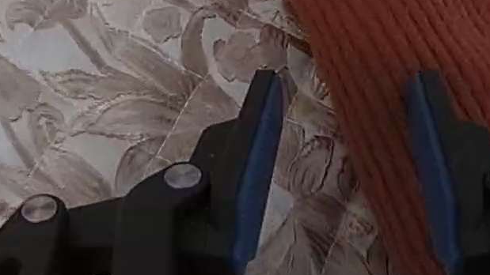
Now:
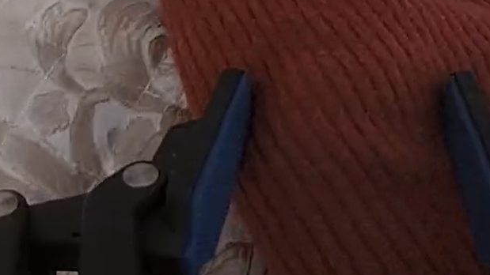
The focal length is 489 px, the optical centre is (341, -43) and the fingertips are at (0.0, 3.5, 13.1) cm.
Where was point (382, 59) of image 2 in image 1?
out of view
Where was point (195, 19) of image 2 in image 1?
out of view
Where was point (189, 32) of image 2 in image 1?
out of view
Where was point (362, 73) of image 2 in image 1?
[425, 6]
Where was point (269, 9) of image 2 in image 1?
out of view
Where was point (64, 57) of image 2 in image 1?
out of view
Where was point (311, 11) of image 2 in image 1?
out of view
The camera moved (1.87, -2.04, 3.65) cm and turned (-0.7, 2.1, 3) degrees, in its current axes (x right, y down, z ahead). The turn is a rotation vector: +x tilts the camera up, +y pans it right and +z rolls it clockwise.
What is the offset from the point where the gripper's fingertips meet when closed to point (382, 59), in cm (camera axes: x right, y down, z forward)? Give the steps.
Same point in image 1: out of view, so can't triangulate
Depth by eye: about 12.2 cm
Right of the camera = (x - centre x) * depth / focal length = (382 - 341) * 12.2 / 489 = 1.0 cm
Down from the camera = (y - centre y) * depth / focal length = (59 - (-43)) * 12.2 / 489 = 2.5 cm
From the fingertips = (right, down, depth) - fingertips = (1.0, 2.5, 12.2) - (0.0, 3.5, 13.1) = (1.0, -1.0, -0.9) cm
Would the fingertips close on that exact spot? maybe
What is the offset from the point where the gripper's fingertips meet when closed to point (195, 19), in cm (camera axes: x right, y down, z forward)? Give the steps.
Same point in image 1: out of view, so can't triangulate
Depth by eye: about 13.1 cm
Right of the camera: about -4.1 cm
Down from the camera: about 1.7 cm
From the fingertips = (right, down, depth) - fingertips = (-4.1, 1.7, 13.1) - (0.0, 3.5, 13.1) = (-4.1, -1.8, 0.0) cm
Would the fingertips close on that exact spot? maybe
